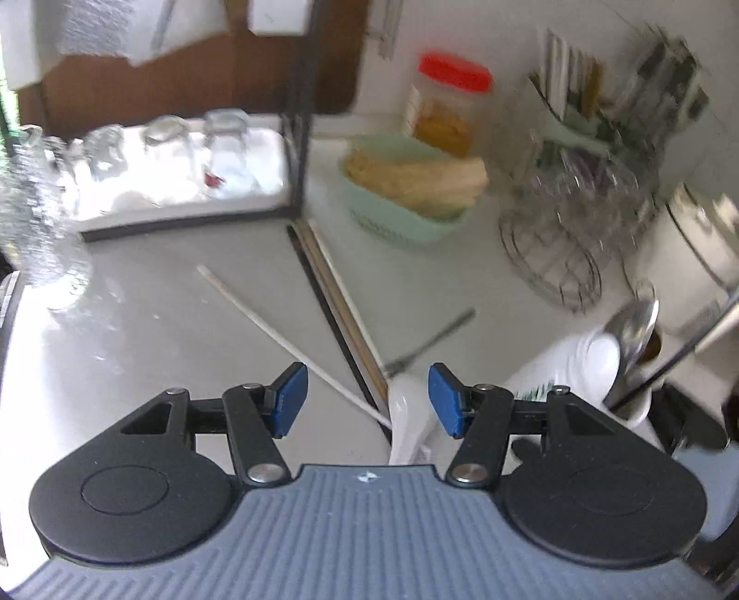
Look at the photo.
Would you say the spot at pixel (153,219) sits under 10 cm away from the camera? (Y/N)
N
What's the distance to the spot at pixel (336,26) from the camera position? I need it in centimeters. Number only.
27.4
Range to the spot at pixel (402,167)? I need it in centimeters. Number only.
33.5
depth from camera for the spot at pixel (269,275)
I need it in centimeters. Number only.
30.4
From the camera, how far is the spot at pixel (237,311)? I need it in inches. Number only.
10.9
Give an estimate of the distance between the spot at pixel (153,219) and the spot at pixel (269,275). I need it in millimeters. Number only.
138
